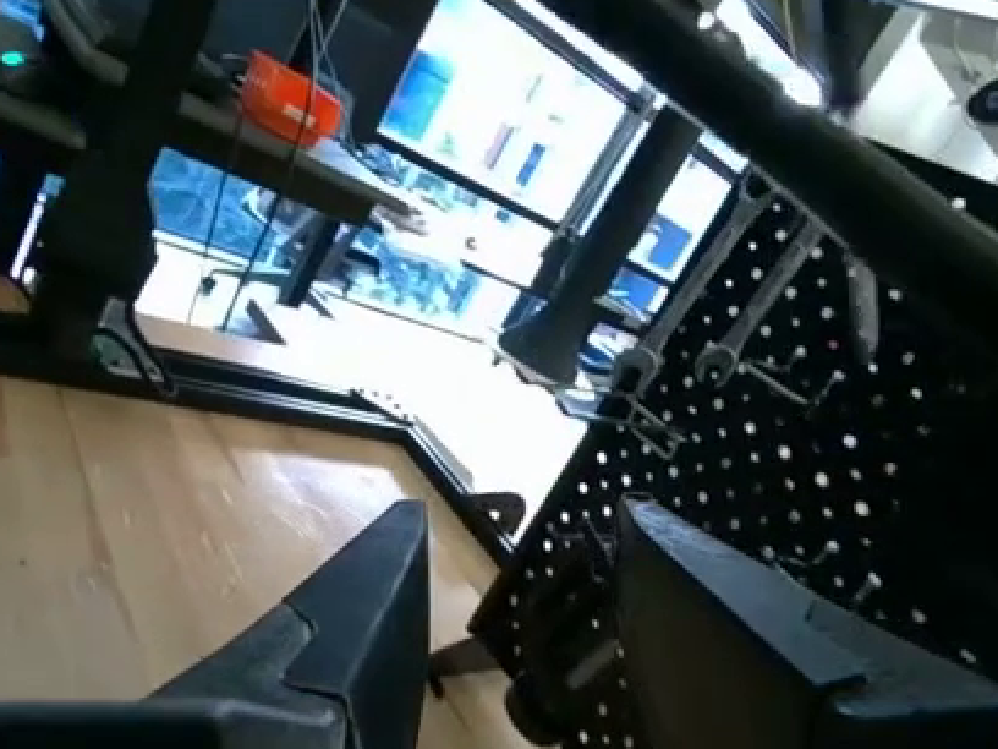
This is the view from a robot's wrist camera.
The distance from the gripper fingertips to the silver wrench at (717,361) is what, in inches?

about 15.4 in

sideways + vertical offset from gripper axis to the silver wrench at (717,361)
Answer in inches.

right: 5.8 in, down: 3.6 in

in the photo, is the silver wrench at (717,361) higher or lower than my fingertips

higher

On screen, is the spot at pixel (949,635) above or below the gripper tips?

below

